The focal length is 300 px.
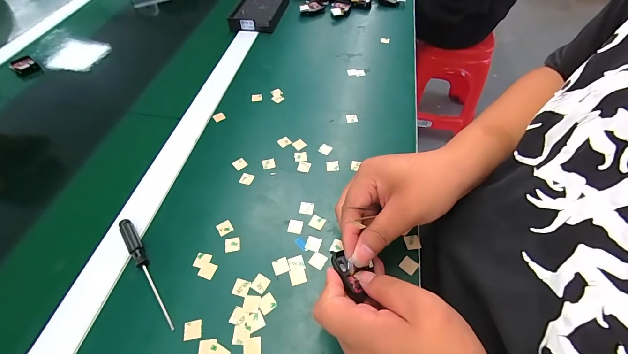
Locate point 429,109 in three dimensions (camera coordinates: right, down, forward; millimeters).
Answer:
(583, -338, 1495)

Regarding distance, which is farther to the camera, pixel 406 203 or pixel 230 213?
pixel 230 213

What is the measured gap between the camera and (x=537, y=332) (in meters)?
0.204

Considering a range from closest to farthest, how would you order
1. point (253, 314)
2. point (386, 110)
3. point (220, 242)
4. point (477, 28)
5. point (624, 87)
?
point (624, 87)
point (253, 314)
point (220, 242)
point (386, 110)
point (477, 28)

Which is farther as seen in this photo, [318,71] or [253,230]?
[318,71]

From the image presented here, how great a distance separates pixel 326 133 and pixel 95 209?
0.979ft

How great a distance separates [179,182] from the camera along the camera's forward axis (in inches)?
14.38

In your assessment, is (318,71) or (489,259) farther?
(318,71)

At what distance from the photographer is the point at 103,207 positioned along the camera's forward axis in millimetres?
349

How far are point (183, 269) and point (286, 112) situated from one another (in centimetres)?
25.2

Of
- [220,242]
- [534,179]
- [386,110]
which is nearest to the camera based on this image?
[534,179]

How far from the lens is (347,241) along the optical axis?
261mm

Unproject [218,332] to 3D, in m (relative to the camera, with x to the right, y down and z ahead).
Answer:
(-0.087, 0.141, 0.270)

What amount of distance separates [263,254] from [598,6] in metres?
2.682

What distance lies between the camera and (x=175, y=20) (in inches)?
63.16

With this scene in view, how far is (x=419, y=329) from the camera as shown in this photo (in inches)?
7.82

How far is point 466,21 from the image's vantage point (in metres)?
0.936

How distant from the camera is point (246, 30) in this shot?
1.909 feet

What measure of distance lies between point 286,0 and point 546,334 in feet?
2.241

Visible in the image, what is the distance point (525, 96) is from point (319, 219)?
25.9 cm

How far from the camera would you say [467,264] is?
262 mm

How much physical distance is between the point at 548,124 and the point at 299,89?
0.328 m

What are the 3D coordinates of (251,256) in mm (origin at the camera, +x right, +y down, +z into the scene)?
(-66, 83, 313)
